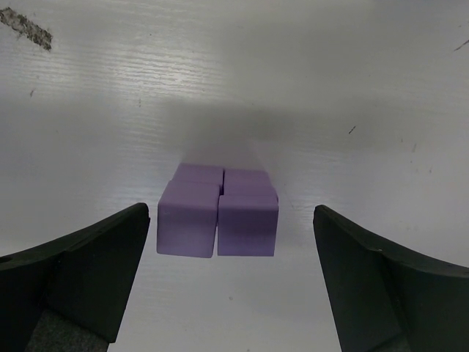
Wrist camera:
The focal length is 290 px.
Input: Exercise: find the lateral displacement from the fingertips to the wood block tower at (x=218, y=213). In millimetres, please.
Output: Left 5 mm
